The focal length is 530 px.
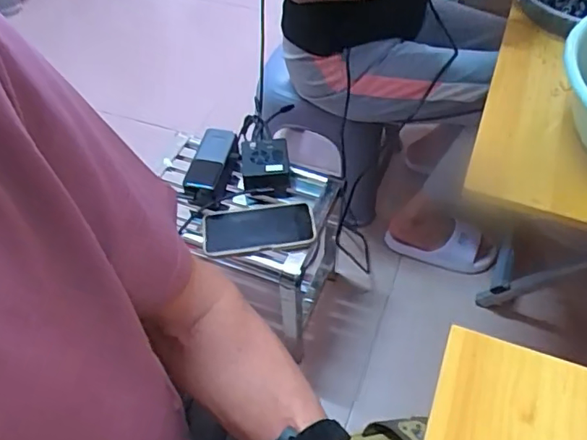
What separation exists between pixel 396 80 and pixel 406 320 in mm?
446

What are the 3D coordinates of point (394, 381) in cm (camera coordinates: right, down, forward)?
(17.8, 28.4, 94.2)

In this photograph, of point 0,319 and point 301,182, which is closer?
point 0,319

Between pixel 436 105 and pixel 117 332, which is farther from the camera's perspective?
pixel 436 105

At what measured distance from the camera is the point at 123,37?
1554 mm

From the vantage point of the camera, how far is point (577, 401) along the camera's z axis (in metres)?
0.450

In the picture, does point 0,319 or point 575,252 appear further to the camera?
point 575,252

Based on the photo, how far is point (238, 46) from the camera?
1.474 m

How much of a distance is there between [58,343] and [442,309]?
0.843 m

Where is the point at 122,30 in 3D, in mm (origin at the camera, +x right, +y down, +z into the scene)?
(-494, -547, 1543)

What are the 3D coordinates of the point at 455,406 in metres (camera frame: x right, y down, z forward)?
(0.137, 0.158, 0.453)

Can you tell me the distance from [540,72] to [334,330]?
1.852 ft

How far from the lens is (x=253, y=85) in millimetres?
1526

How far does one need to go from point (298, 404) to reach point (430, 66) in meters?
0.610

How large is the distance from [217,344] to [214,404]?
0.045 metres

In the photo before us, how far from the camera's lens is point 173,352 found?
0.400 m

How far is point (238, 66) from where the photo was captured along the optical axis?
1.511 m

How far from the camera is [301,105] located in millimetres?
936

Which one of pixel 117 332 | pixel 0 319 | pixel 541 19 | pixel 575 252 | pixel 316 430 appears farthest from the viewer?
pixel 575 252

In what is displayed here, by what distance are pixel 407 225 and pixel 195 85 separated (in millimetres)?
834

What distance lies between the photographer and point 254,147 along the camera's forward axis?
2.620 feet

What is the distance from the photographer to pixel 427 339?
97.5 cm

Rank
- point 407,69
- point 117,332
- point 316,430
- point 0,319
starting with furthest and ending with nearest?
point 407,69
point 316,430
point 117,332
point 0,319
